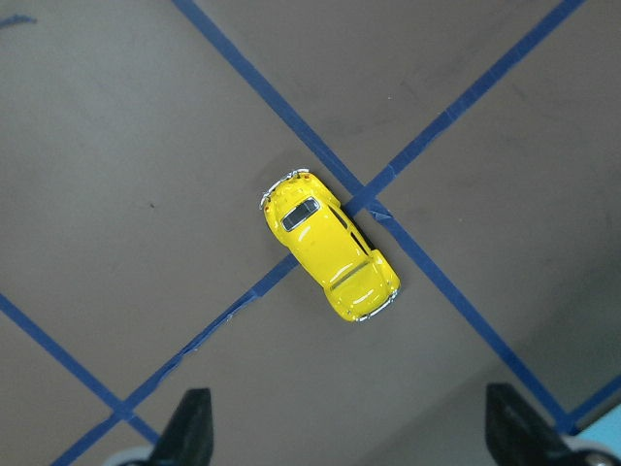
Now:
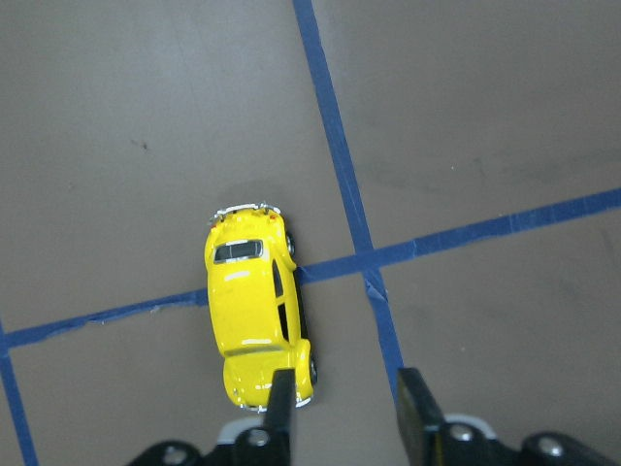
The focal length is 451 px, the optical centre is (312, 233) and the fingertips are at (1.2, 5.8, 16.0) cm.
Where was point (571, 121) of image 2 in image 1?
[453, 20]
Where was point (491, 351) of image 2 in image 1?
[479, 210]
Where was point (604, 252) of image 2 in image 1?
[521, 100]
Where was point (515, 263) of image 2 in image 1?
[466, 141]
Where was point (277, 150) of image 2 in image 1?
[256, 154]
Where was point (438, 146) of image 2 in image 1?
[370, 88]
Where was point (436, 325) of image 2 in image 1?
[434, 214]
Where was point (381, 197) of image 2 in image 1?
[351, 146]
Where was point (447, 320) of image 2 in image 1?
[440, 207]
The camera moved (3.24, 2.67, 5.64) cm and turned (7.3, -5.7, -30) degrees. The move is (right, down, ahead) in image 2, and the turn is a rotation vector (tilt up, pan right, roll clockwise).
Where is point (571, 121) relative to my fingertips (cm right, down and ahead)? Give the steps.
Match in image 1: (453, 20)
Lens distortion: small
Without the rotation = (453, 20) rotated by (-7.3, 5.7, 30) degrees = (571, 185)
Disparity in y = 185 - 121 = 64 px
Pixels from centre = 185 - 233 = -48 px
Depth = (focal length * move down - pixels from centre * move ahead) / disparity = (451 * 2.67 - (-48) * 5.64) / 64 = (1204.17 - (-270.72)) / 64 = 1474.89 / 64 = 23.0 cm
Right of the camera = (x - centre x) * depth / focal length = (571 - 312) * 23.0 / 451 = 13.2 cm
Down from the camera = (y - centre y) * depth / focal length = (121 - 233) * 23.0 / 451 = -5.7 cm
Offset = (right, down, depth) - fingertips = (13.2, -5.7, 23.0) - (1.2, 5.8, 16.0) = (12.0, -11.5, 7.0) cm
Between the fingers? no
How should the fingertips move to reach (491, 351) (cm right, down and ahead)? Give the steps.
Match in image 1: (479, 210)
Lens distortion: small
Without the rotation = (479, 210) rotated by (-7.3, 5.7, 30) degrees = (506, 369)
Disparity in y = 369 - 351 = 18 px
Pixels from centre = 369 - 233 = 136 px
Depth = (focal length * move down - pixels from centre * move ahead) / disparity = (451 * 2.67 - 136 * 5.64) / 18 = (1204.17 - 767.04) / 18 = 437.13 / 18 = 24.3 cm
Right of the camera = (x - centre x) * depth / focal length = (491 - 312) * 24.3 / 451 = 9.6 cm
Down from the camera = (y - centre y) * depth / focal length = (351 - 233) * 24.3 / 451 = 6.4 cm
Offset = (right, down, depth) - fingertips = (9.6, 6.4, 24.3) - (1.2, 5.8, 16.0) = (8.4, 0.6, 8.3) cm
Between the fingers? no
